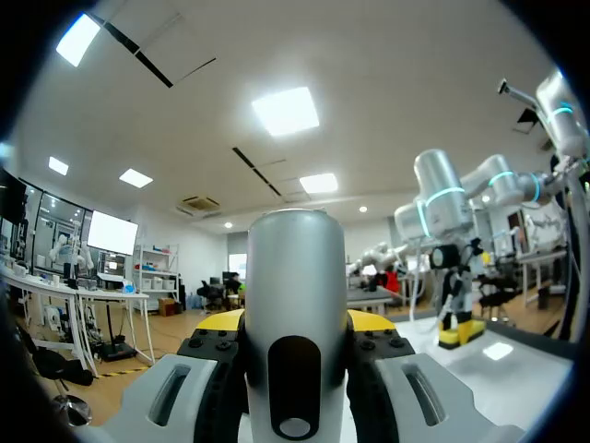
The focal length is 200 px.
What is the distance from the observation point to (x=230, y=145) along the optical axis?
2354mm

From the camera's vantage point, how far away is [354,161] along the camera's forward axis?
2.85m

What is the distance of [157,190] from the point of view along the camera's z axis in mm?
3186

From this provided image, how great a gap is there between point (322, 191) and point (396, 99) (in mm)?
2436

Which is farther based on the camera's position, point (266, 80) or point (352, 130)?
point (352, 130)

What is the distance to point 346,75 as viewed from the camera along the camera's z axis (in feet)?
4.57

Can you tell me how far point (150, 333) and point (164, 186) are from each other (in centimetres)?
268.6

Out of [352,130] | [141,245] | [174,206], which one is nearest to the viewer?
[352,130]

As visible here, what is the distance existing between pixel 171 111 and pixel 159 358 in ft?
8.93

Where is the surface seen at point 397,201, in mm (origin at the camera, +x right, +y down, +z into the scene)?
(2310, -633, 4170)

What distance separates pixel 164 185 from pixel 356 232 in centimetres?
460.2

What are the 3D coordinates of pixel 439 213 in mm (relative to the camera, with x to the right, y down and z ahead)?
(275, -29, 313)

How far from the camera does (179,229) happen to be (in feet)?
15.04

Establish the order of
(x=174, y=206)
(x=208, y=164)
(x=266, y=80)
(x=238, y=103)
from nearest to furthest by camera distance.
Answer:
(x=266, y=80), (x=238, y=103), (x=208, y=164), (x=174, y=206)

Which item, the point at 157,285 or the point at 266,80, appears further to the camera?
the point at 157,285

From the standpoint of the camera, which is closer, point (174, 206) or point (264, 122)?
point (264, 122)

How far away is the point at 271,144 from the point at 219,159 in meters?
0.84

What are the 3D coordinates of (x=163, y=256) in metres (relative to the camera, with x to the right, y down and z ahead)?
(-3.481, 0.705, 4.094)

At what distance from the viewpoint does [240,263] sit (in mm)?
5564

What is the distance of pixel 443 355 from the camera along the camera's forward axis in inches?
10.30

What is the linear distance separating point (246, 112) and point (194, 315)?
4258 mm

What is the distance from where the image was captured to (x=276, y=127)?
1.98 m

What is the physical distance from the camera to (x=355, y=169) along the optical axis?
10.139 feet
